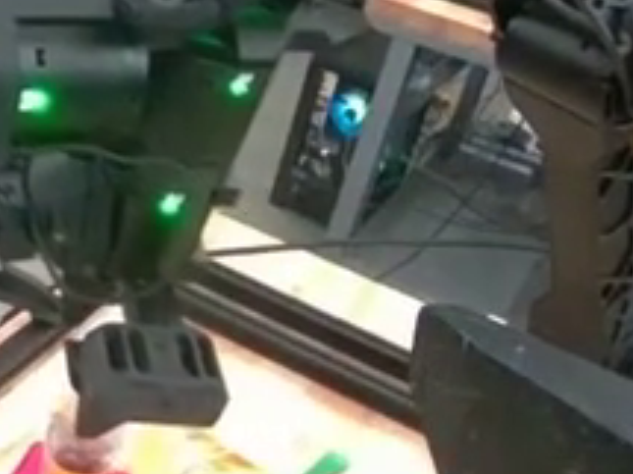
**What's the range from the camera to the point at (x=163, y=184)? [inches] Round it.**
15

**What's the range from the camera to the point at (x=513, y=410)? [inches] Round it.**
4

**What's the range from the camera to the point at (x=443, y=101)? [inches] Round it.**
117

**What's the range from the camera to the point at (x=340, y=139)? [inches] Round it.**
107

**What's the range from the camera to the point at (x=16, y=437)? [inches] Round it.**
26

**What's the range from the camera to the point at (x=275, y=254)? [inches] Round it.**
38

